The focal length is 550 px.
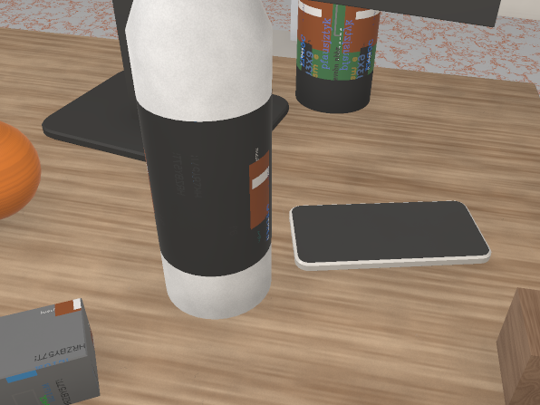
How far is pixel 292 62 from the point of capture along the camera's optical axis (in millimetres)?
726

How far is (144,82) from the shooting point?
11.14 inches

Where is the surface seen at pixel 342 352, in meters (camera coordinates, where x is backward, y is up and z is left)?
(-0.350, -0.097, -0.047)

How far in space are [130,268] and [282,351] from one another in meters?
0.136

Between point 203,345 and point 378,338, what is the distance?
114 mm

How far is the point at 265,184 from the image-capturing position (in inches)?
13.12

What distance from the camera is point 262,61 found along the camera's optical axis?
284 mm

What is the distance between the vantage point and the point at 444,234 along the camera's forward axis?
431mm

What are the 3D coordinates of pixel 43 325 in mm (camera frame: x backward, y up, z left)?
(-320, -70, 129)

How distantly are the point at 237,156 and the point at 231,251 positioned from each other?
2.65 inches

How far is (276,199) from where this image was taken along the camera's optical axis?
482 millimetres

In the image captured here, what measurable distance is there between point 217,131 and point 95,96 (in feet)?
1.241

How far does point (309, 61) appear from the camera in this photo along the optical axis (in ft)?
1.935

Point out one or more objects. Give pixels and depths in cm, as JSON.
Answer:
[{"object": "phone", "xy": [385, 236], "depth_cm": 43.0}]

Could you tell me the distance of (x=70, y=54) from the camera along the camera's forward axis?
0.739 meters
